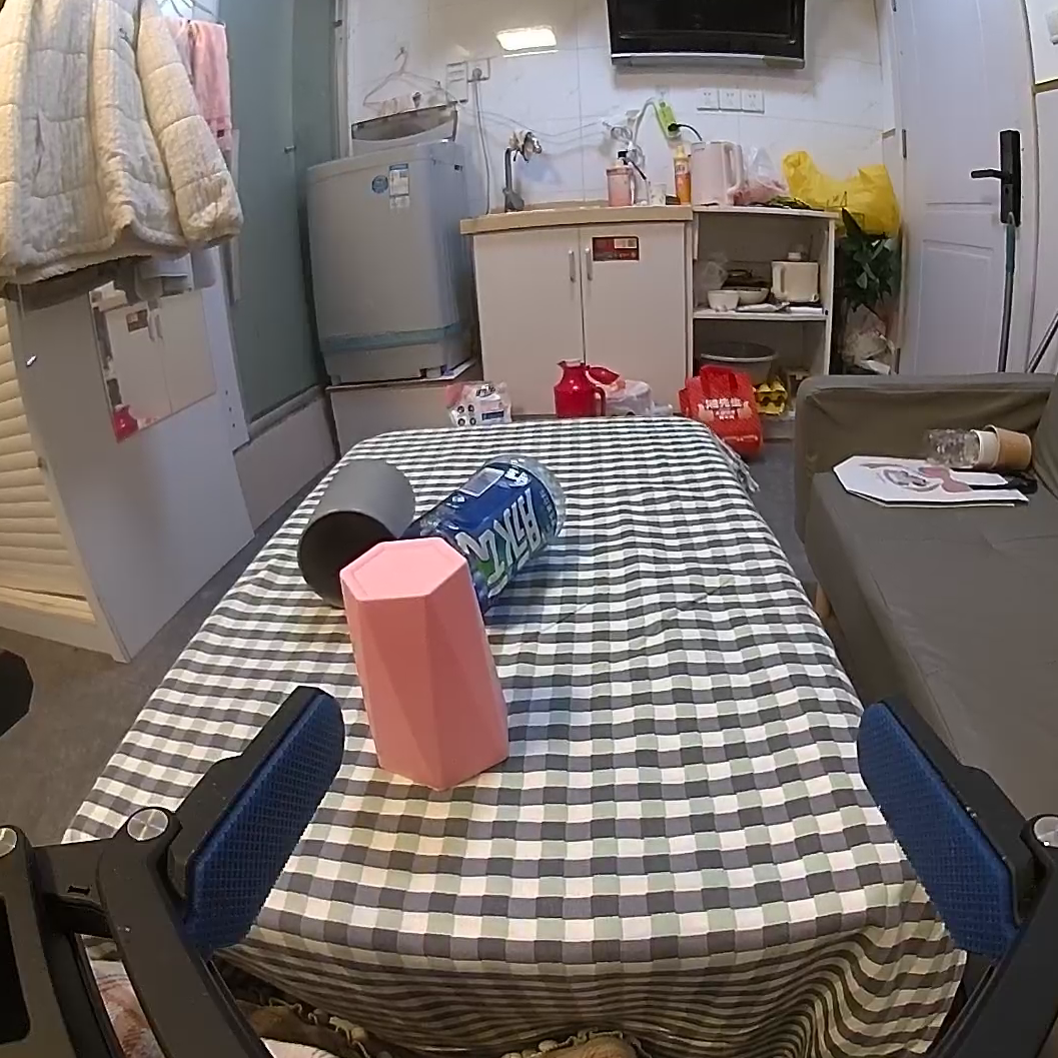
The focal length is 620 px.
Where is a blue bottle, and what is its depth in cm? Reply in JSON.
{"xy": [501, 518], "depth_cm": 35.8}
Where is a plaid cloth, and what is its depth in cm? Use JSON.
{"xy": [680, 867], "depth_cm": 21.0}
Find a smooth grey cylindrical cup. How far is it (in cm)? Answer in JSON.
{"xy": [367, 505], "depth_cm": 36.2}
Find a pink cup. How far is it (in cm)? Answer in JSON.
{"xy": [429, 682], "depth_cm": 23.0}
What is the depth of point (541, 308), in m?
1.969
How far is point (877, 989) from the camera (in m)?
0.183
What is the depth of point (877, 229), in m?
1.838
